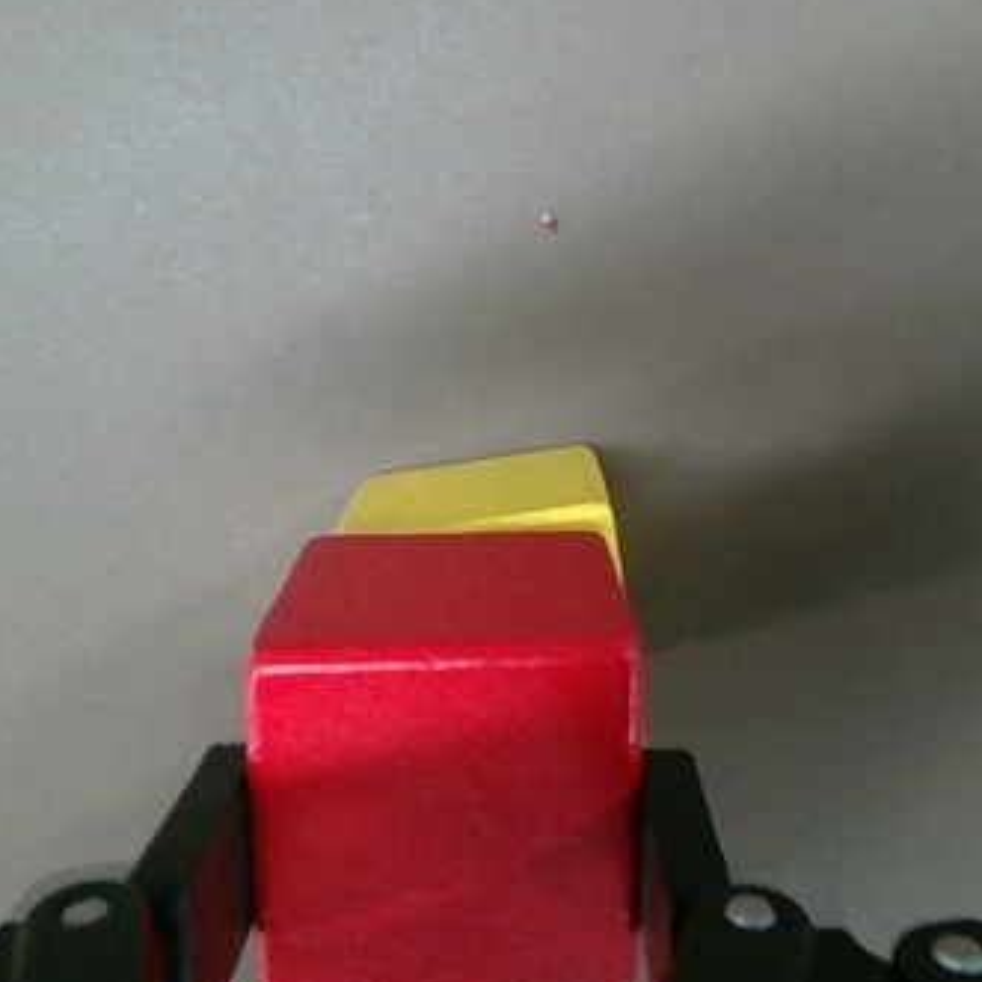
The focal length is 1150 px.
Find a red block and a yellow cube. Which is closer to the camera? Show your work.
Red block: at (440, 680), depth: about 13.9 cm
Yellow cube: at (553, 488), depth: about 22.0 cm
Depths: 13.9 < 22.0
Answer: red block
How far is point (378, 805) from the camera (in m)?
0.141
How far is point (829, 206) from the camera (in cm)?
23.9
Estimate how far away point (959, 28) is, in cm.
23.4
